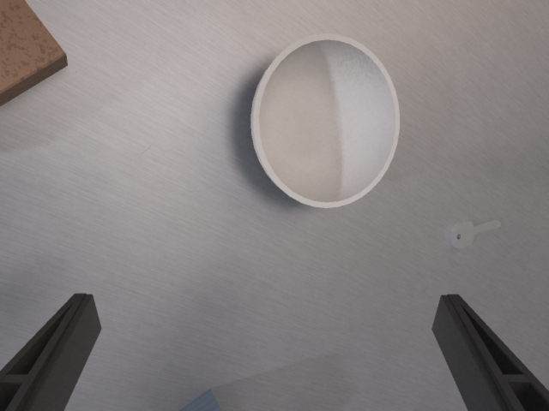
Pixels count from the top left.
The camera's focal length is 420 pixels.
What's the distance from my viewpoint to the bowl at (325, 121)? 24.9 centimetres.
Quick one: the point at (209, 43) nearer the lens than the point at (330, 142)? Yes.
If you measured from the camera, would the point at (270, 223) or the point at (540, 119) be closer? The point at (270, 223).
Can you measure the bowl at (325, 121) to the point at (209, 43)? 7.8 centimetres.
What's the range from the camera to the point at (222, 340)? 24.4 centimetres.
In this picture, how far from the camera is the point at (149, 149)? 21.3 centimetres.
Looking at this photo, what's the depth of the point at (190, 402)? 24.1 centimetres.
